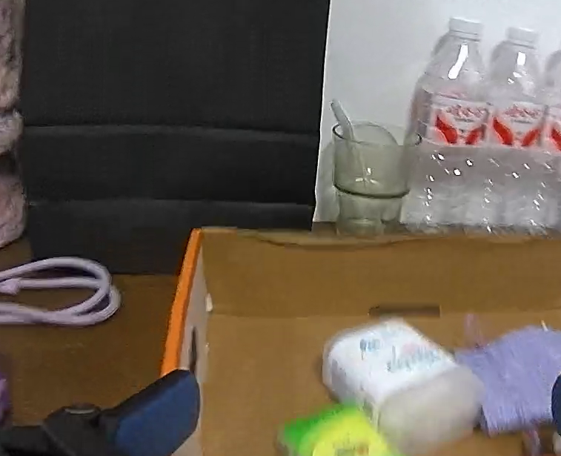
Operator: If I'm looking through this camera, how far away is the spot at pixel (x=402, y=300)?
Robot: 42.6 cm from the camera.
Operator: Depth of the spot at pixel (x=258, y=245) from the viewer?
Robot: It's 40.0 cm away.
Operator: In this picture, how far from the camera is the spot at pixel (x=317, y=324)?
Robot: Looks like 41.7 cm.
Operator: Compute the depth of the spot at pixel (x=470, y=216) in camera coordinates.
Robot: Roughly 56.6 cm.
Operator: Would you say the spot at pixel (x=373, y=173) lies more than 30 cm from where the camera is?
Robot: Yes
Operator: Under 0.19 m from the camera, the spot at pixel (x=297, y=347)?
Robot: No
